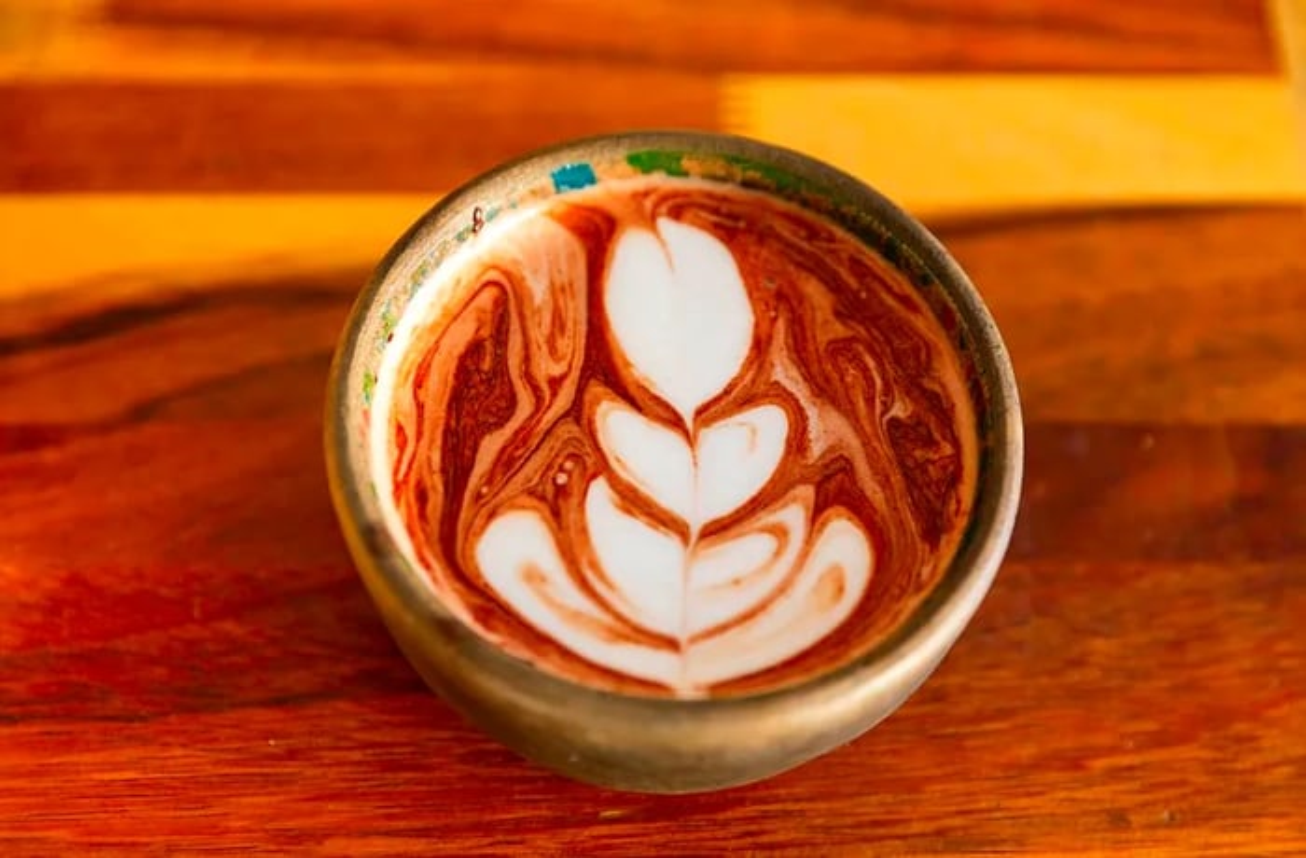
Prompt: the depth at the cup rim? Tell me briefly.
Response: Along the camera's viewing axis, the cup rim is 29.4 centimetres out.

Prompt: The coffee drink: how wide? Tell me briefly.
Response: The estimated width of the coffee drink is 9.0 centimetres.

Prompt: The cup rim less wide than 21 centimetres? Return a boolean.
Response: true

Prompt: How far from the camera would you say the coffee drink is? Tell me briefly.
Response: From the lens, the coffee drink is about 33.7 centimetres away.

